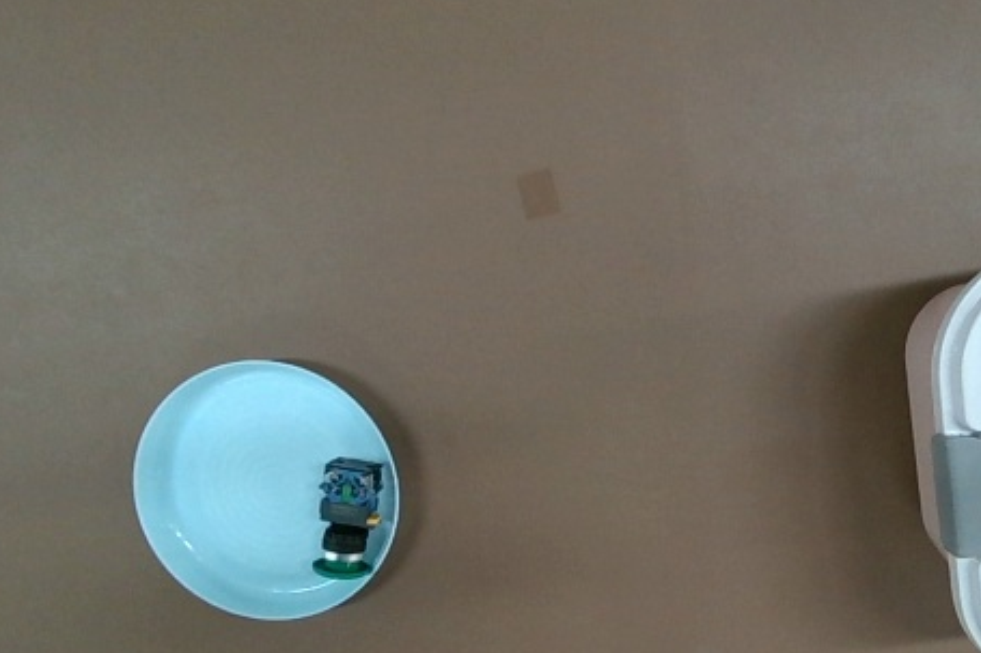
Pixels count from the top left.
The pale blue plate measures 18 centimetres across.
